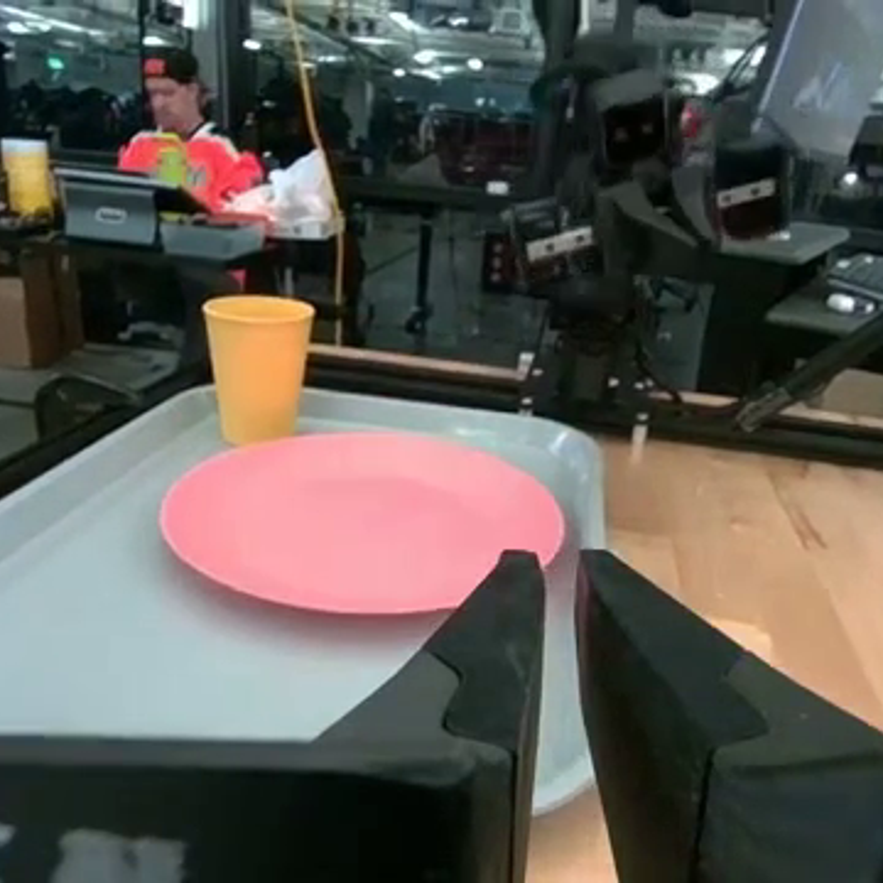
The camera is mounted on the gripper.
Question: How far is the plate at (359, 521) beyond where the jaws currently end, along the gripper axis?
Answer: Approx. 14.6 inches.

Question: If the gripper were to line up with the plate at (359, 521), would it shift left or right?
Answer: Looks like left.

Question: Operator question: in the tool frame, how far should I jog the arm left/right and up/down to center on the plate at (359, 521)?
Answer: Go 3.6 inches left and 6.4 inches down.

